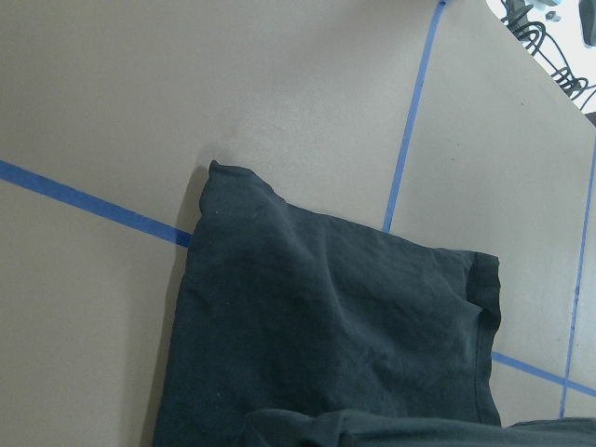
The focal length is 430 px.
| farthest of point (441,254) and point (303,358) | point (441,254) |
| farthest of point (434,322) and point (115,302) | point (434,322) |
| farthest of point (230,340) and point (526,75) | point (526,75) |
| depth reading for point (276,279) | 32.9 cm |
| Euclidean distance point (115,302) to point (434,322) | 30.1 cm |
